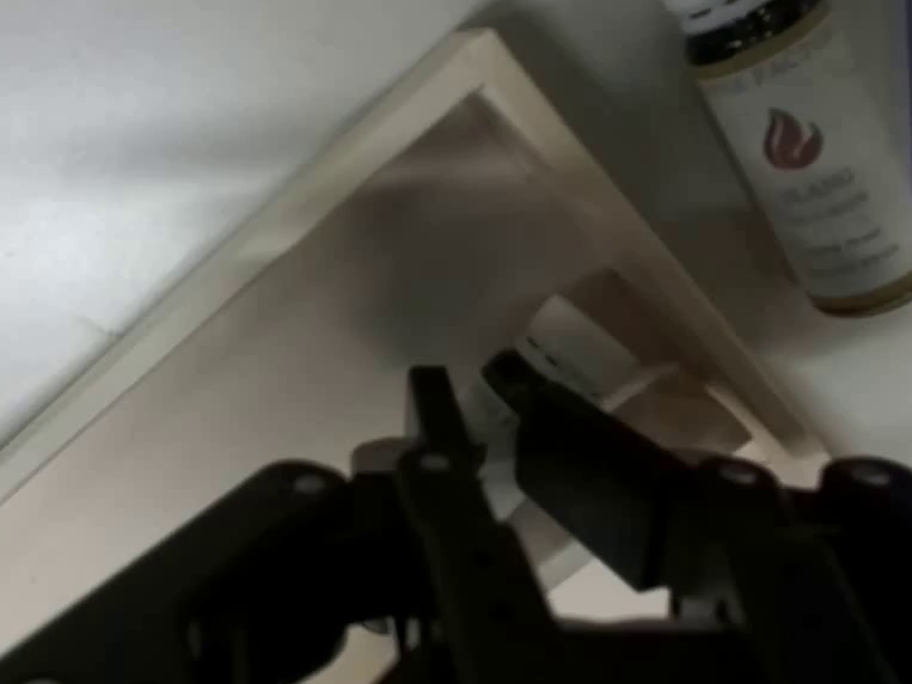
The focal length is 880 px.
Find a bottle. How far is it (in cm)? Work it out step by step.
Position in the image: (767, 53)
Edge pixels: (728, 142), (861, 83)
Size in the image = √((861 - 728)² + (142 - 83)²) = 145 px
True size ≈ 2.5 cm
Depth = focal length × true size / size in the image = 880 × 2.5 / 145 = 15.2 cm
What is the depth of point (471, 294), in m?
0.182
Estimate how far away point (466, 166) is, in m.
0.172
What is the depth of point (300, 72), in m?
0.168
